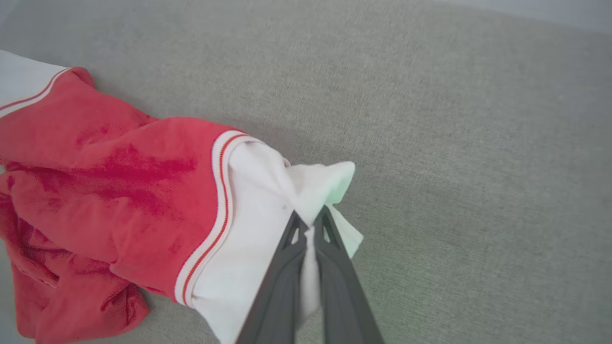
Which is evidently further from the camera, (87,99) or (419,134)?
(87,99)

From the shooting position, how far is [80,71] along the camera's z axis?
9.78 inches

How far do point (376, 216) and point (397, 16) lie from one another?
7.90 inches

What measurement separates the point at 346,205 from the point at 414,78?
0.416 feet

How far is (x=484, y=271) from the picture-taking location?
16.2 cm

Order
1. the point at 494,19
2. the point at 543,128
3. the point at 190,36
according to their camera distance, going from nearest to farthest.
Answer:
the point at 543,128 < the point at 494,19 < the point at 190,36

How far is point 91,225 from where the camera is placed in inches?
7.17

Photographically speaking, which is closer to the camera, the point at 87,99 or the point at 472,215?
the point at 472,215

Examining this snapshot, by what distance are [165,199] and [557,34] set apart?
0.373 metres

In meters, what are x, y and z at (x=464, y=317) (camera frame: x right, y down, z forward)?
(0.109, 0.088, 0.159)

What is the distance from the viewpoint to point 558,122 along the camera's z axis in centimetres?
17.8

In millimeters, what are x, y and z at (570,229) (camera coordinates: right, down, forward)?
(188, 28, 159)

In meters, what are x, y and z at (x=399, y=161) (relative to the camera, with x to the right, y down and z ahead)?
(0.073, -0.023, 0.186)

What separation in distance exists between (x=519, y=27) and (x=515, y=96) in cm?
8.2

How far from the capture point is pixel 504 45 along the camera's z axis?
203mm

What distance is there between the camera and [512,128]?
181 mm

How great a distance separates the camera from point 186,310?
19.7cm

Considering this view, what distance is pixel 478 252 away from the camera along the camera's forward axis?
0.540 feet

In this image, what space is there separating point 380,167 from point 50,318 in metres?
0.292

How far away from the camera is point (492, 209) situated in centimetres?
16.9

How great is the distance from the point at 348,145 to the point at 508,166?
0.397 ft

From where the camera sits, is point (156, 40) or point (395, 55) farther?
point (156, 40)

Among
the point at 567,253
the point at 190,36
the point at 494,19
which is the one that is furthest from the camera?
the point at 190,36
